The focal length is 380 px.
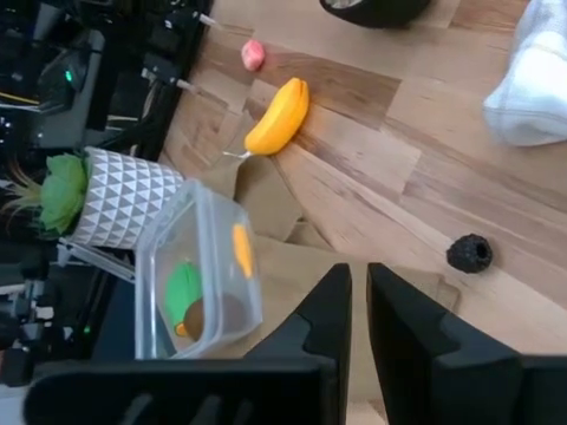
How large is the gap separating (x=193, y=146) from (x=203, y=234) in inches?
10.64

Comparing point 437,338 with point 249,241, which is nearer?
point 437,338

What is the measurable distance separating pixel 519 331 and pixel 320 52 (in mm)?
308

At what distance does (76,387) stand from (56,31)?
4.667 feet

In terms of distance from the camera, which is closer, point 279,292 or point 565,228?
point 565,228

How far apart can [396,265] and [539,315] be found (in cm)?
9.8

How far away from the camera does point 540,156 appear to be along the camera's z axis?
204 mm

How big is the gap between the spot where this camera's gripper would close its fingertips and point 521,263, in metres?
0.148

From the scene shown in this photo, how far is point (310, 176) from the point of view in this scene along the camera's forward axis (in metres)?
0.364

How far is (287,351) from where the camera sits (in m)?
0.061

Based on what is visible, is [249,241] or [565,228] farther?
[249,241]

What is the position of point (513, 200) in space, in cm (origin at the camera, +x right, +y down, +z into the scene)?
(13.6, -0.7, 21.3)

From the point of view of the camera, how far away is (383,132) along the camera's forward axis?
30.1 centimetres

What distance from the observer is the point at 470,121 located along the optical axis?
0.797 feet

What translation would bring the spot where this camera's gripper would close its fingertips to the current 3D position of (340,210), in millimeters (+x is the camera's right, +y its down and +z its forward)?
(26, -20, 217)

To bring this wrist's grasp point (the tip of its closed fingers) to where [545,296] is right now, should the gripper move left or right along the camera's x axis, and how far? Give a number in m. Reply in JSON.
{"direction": "right", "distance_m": 0.118}

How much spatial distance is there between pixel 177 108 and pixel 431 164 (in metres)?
0.510

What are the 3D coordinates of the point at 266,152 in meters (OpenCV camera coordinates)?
(-0.017, -0.062, 0.405)

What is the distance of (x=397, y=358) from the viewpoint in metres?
0.073

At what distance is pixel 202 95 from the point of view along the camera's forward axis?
1.950ft

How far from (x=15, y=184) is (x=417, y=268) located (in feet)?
1.785

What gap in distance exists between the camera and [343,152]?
0.334 meters

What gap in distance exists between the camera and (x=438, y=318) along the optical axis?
6.9 cm

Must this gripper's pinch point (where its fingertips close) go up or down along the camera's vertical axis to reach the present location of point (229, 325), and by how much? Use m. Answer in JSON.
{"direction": "down", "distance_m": 0.078}

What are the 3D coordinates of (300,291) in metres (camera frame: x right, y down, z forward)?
(0.016, 0.069, 0.338)

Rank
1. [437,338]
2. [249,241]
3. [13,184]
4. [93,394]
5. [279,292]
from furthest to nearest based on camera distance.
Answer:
[13,184]
[249,241]
[279,292]
[437,338]
[93,394]

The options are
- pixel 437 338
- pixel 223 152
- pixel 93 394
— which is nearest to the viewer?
pixel 93 394
